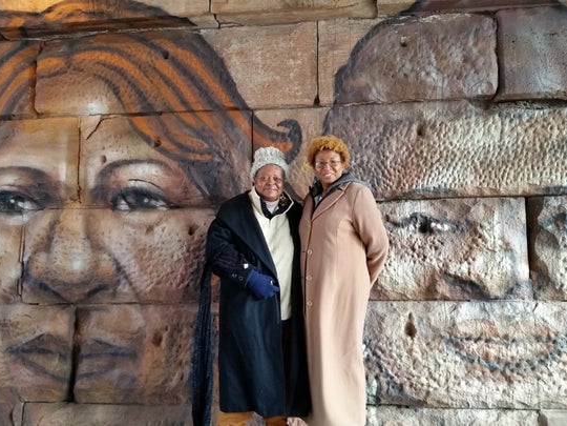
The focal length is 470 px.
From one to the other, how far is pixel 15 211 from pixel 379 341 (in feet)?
8.84

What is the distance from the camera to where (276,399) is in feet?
7.29

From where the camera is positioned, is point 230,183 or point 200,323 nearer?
point 200,323

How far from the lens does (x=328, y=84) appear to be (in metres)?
3.17

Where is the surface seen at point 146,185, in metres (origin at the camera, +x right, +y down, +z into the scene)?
(-0.94, -0.19, 3.31)

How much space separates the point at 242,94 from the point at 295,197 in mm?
816

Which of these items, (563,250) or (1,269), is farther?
(1,269)

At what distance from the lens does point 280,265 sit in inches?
92.9

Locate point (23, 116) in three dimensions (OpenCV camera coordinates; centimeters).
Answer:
(-190, -71, 354)

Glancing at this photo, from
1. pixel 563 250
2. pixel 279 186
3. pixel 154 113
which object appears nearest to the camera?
pixel 279 186

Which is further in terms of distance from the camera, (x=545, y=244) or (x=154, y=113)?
(x=154, y=113)

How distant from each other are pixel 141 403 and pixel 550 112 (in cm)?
328

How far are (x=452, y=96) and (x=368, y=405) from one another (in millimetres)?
2055

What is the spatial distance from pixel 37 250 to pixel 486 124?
3.16 metres

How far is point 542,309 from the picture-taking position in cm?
281

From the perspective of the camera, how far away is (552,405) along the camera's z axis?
276 cm

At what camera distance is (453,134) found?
3.02 m

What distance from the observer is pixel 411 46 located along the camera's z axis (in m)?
3.12

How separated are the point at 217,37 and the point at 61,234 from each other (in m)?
1.75

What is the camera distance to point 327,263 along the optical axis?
2.23 metres

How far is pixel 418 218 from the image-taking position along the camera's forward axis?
9.83 feet

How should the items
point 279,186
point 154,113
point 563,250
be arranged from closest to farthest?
point 279,186 < point 563,250 < point 154,113

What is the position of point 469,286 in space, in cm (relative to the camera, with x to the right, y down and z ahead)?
(117, 46, 290)
